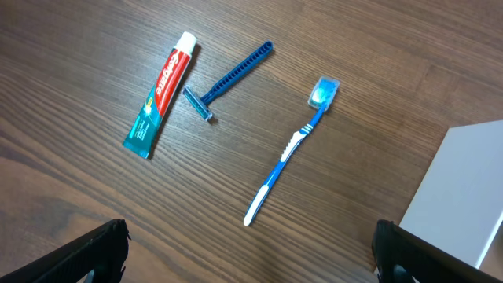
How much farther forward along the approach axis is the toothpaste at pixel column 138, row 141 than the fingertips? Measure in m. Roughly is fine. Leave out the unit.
0.18
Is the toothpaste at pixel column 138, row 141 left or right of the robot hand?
left
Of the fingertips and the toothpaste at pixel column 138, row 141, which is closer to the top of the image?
the toothpaste at pixel column 138, row 141
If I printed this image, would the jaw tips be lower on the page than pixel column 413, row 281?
no
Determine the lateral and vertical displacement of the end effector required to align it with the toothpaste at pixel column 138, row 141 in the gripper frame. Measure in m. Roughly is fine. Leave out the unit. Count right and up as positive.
-0.12, -0.05
